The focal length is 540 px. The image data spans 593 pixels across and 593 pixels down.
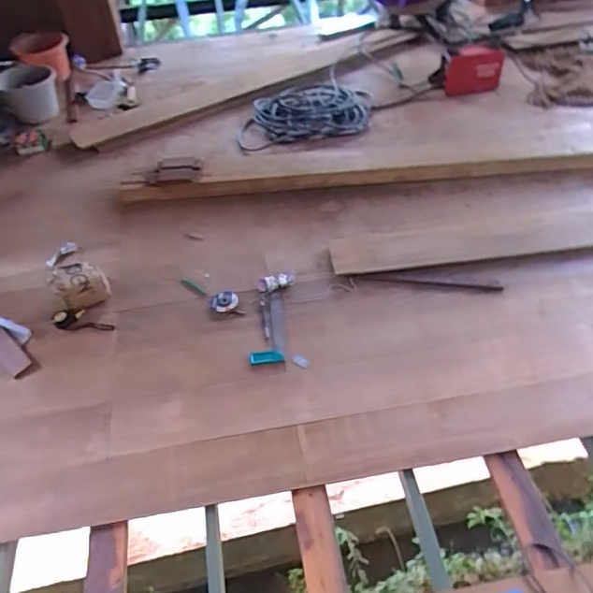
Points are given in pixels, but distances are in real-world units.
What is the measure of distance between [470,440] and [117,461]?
0.88 m

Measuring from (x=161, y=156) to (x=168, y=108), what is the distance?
0.926 feet

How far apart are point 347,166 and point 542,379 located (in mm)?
979

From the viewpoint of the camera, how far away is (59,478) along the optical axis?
51.42 inches

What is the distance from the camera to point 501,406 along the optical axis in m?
1.40

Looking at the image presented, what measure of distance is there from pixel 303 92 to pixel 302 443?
162.9 centimetres

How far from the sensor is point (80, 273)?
160.7 cm

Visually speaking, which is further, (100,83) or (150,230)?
(100,83)

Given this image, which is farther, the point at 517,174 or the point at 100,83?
the point at 100,83

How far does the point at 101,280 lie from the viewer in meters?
1.64

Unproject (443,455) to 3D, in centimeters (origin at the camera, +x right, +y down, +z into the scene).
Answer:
(35.8, 38.5, 131.7)

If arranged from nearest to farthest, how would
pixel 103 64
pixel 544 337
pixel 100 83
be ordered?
pixel 544 337
pixel 100 83
pixel 103 64

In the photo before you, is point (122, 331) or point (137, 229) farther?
point (137, 229)

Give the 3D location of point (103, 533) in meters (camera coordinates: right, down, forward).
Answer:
(-0.437, 0.537, 1.228)

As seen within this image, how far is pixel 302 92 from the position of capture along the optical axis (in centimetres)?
238.0

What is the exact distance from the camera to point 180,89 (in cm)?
233.4

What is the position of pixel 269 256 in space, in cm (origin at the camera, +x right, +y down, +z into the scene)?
(-8.8, -13.1, 178.6)

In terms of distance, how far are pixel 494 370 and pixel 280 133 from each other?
1.28 metres

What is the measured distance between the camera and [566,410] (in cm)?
137.8

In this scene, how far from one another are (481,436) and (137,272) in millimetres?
1133

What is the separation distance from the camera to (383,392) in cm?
144.0

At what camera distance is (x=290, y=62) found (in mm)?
2386

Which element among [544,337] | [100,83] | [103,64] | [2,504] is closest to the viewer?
[2,504]
